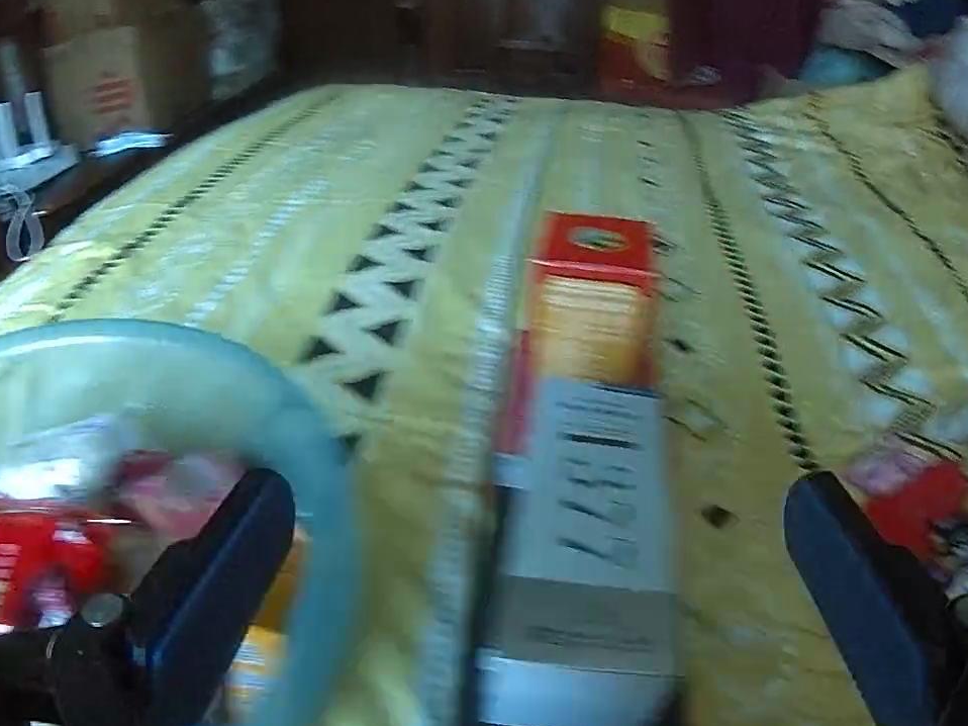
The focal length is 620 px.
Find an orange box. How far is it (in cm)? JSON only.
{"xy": [592, 316], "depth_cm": 38.5}
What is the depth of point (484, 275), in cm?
64.6
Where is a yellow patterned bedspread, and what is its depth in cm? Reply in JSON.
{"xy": [851, 285], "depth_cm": 68.1}
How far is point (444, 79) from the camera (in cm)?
208.5
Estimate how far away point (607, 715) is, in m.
0.191
